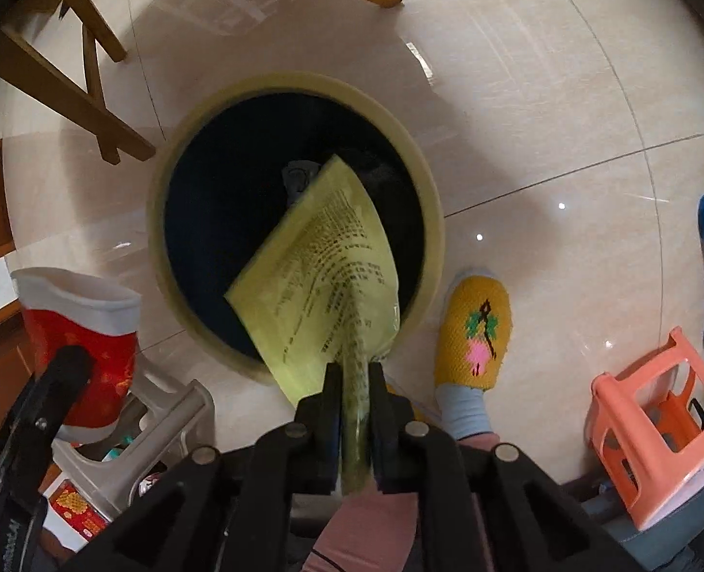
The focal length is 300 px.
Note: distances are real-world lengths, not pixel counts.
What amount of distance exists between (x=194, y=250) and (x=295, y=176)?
14.2cm

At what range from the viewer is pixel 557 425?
45.8 centimetres

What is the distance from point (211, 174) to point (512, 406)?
581 mm

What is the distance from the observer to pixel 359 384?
9.5 centimetres

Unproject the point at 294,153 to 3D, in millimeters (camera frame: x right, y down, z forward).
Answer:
(-60, -140, 287)

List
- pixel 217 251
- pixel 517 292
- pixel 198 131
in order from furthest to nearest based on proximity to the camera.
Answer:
pixel 517 292
pixel 217 251
pixel 198 131

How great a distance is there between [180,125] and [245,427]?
689 millimetres

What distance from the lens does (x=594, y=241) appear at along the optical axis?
13.05 inches

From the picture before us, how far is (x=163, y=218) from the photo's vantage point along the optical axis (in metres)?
0.200

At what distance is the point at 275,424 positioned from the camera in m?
0.612

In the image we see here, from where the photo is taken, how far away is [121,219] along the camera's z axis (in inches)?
19.78

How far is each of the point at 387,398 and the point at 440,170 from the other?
1.122ft

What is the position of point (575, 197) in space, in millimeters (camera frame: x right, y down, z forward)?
(316, -129, 319)

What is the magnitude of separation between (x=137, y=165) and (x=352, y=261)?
589 millimetres

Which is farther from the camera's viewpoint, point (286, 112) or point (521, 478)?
point (286, 112)

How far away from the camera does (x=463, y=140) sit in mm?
334

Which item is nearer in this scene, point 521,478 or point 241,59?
point 521,478

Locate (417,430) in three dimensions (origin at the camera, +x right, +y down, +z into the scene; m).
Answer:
(0.018, 0.039, 0.072)

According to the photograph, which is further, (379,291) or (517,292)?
(517,292)

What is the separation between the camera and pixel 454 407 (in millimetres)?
360

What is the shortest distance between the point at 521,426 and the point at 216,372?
660 mm

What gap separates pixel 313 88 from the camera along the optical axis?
0.480ft

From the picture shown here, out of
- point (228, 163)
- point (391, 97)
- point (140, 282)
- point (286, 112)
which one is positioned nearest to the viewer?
point (286, 112)
